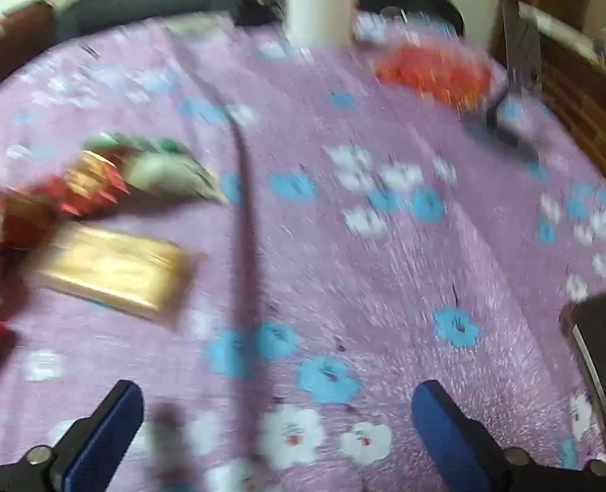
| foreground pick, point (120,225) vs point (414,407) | point (414,407) |
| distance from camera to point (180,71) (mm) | 303 |
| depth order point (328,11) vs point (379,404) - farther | point (328,11) |
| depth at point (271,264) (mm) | 157 |
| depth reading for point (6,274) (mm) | 146 |
